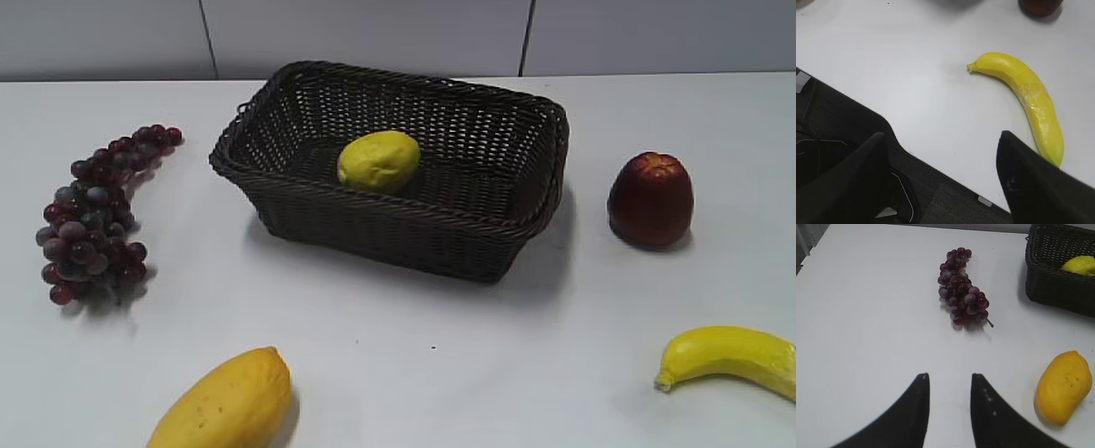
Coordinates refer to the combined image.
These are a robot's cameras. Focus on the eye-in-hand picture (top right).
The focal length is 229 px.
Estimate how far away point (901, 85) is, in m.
0.328
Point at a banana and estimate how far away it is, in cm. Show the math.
Position in the image: (1025, 93)
Edge pixels: (985, 53), (1064, 143)
Span in the image = √((1064 - 985)² + (143 - 53)²) = 120 px
Physical span ≈ 15.3 cm
Distance = focal length · physical span / span in the image = 229 · 15.3 / 120 = 29.2 cm
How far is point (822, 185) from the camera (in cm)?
7.5
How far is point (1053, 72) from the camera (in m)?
0.339
